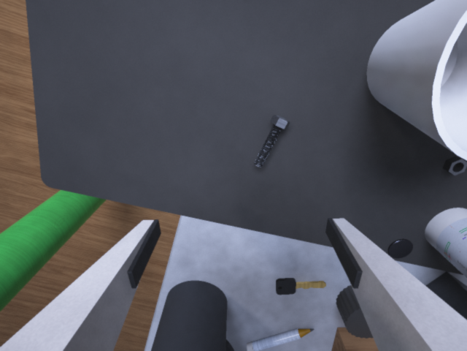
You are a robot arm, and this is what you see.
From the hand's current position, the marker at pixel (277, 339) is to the right.
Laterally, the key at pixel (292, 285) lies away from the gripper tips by 2.2 in to the right.
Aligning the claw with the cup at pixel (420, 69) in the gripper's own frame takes 3.1 in to the right and 3.0 in up.
